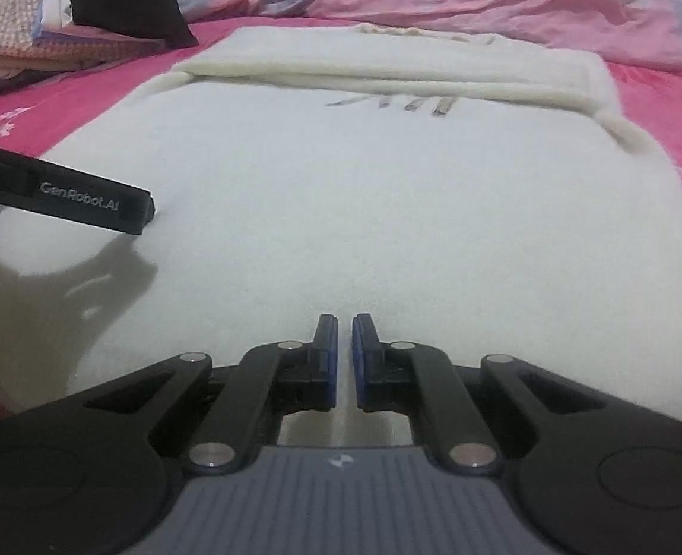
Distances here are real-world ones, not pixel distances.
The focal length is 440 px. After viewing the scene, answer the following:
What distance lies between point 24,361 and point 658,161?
372 millimetres

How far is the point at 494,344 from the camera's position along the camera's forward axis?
0.530 ft

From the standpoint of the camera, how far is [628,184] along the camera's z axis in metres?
0.222

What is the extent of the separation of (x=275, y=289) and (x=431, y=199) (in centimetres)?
9.4

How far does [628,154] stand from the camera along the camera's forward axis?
25.0cm

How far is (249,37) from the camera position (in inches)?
17.94

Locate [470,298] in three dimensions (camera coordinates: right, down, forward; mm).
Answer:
(53, 9, 177)

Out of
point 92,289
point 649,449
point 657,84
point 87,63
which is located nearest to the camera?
point 649,449

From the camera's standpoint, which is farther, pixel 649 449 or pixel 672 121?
pixel 672 121

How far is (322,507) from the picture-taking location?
0.167 feet

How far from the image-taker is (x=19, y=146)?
0.317 m

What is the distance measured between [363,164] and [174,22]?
1.750ft

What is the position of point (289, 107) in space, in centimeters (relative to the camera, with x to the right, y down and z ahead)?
(-4.0, -12.9, 32.2)

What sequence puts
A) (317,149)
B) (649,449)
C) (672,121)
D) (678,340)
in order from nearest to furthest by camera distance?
(649,449) < (678,340) < (317,149) < (672,121)

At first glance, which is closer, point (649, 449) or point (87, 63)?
point (649, 449)

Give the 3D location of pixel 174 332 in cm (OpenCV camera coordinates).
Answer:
(-6.6, 2.3, 16.7)

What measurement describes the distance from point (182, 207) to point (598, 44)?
1.921 ft

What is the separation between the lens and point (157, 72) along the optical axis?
18.27 inches

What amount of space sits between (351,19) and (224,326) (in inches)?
23.14

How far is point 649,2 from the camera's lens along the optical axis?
0.473m

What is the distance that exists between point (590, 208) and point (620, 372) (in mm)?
100

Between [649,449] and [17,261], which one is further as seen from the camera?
[17,261]

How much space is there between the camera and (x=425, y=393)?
7.7 cm
